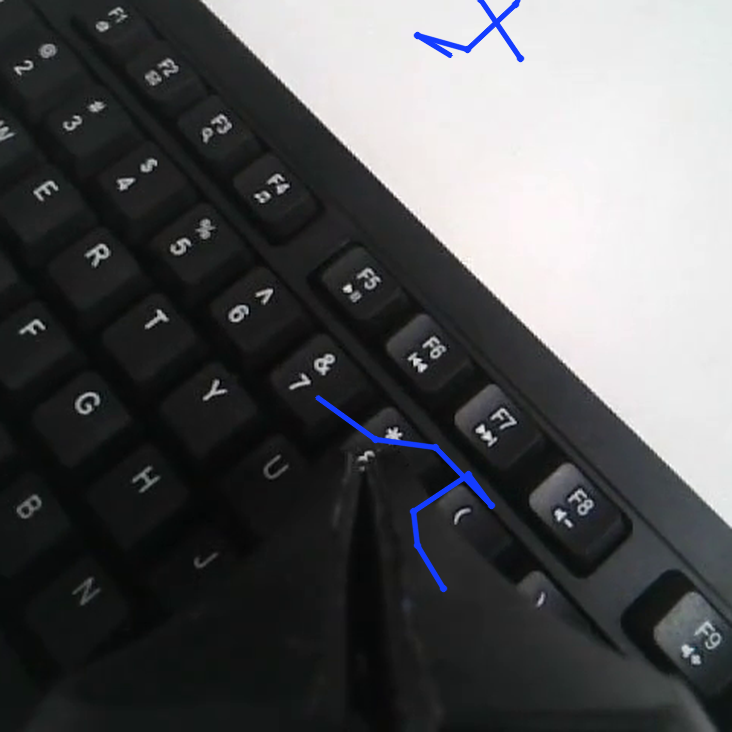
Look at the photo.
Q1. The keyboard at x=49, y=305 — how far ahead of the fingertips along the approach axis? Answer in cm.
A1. 4 centimeters

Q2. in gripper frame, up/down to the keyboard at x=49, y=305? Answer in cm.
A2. up by 3 centimeters

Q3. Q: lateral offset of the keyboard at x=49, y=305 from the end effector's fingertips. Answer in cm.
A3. left by 6 centimeters

